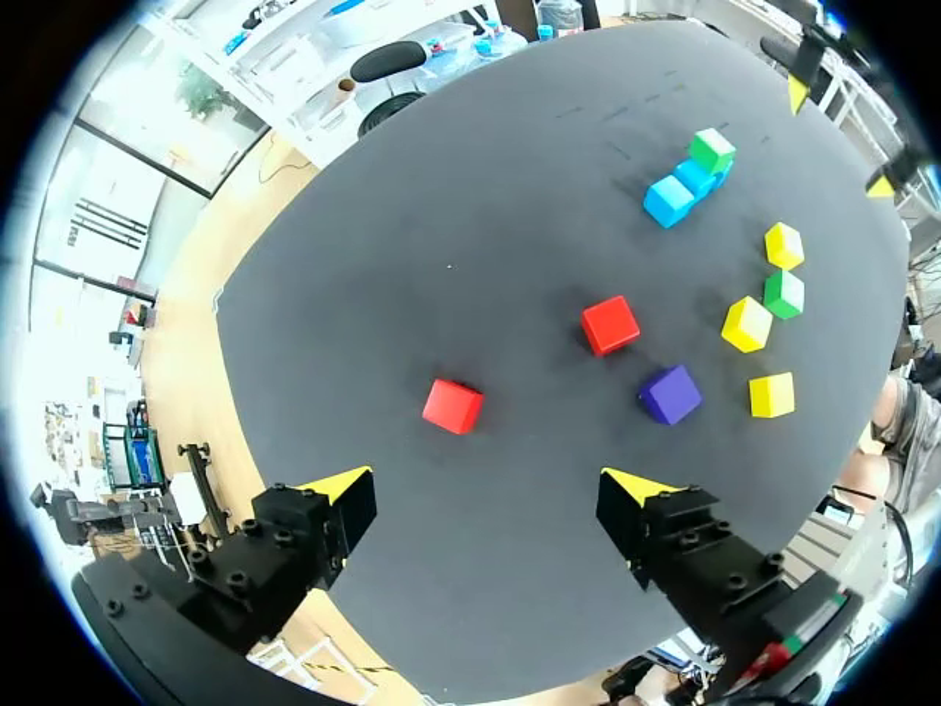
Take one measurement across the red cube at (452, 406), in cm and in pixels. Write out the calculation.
Real size ≈ 3.3 cm
Edge pixels: (445, 428), (461, 384)
Apparent size = sqrt((461 - 445)^2 + (428 - 384)^2) = 47 px
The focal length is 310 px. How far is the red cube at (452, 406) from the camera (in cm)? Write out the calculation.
Distance from the camera = focal length * real size / apparent size = 310 * 3.3 / 47 = 21.8 cm
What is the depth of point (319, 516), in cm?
6.8
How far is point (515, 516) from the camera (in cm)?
21.7
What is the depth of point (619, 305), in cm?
19.2
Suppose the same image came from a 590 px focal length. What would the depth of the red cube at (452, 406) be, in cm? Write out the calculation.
Distance from the camera = focal length * real size / apparent size = 590 * 3.3 / 47 = 41.4 cm
